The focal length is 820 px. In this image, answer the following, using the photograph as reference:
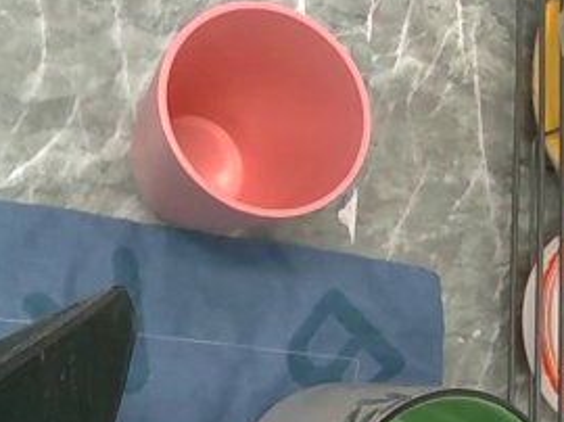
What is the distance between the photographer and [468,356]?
1.397 ft

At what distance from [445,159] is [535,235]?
0.07 m

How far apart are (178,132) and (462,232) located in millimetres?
161

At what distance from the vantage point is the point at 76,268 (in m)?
0.36

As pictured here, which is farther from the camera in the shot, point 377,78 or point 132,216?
point 377,78

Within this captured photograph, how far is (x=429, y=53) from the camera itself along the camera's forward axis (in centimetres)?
44.9

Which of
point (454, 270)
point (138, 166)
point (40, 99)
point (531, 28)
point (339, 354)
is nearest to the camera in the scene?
point (138, 166)

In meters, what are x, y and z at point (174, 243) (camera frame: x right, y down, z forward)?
(-0.047, 0.015, 0.375)

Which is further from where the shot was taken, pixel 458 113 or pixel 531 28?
pixel 531 28

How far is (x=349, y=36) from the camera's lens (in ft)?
1.42

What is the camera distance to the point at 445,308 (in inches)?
16.76

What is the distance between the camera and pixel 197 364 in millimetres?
368

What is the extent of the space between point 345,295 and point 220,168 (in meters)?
0.09

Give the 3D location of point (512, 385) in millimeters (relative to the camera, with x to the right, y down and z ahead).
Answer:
(125, 94, 430)

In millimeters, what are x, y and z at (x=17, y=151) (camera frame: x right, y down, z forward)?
(-110, -25, 361)

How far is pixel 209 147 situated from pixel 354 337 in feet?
0.37

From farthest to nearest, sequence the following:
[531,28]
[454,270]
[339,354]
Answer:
[531,28]
[454,270]
[339,354]

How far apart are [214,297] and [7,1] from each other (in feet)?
0.51

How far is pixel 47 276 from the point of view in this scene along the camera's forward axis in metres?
0.35

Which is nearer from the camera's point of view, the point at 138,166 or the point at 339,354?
the point at 138,166

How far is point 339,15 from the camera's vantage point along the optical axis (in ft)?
1.42

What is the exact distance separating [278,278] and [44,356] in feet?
0.90

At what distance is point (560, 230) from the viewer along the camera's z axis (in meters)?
0.42
